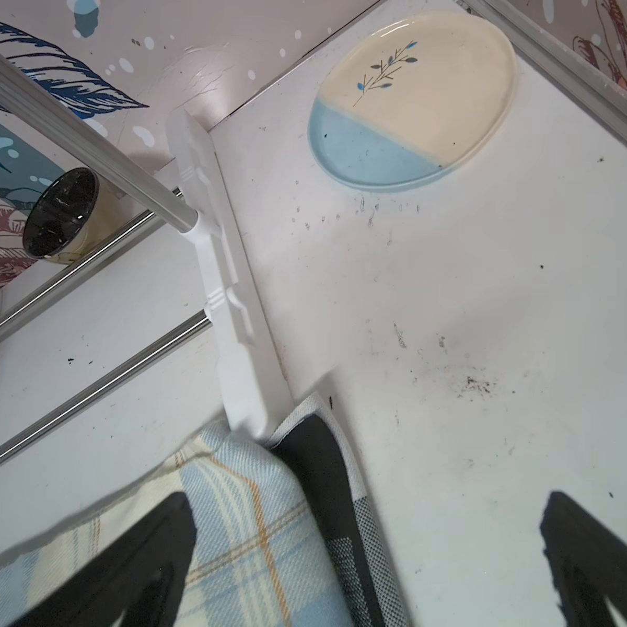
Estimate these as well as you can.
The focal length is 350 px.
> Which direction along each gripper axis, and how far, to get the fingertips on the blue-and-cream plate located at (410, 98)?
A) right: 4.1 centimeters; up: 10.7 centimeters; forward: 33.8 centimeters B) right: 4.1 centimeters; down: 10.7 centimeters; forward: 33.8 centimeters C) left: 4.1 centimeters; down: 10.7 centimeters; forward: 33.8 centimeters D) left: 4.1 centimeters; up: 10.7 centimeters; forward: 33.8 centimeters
A
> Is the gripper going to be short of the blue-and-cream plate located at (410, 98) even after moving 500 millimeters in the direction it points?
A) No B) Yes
A
